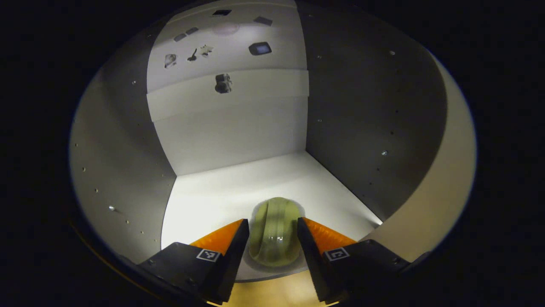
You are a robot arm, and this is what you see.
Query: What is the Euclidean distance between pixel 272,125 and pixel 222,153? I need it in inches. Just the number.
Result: 5.4
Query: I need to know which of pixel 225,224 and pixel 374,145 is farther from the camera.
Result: pixel 225,224
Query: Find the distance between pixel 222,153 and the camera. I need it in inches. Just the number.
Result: 11.9
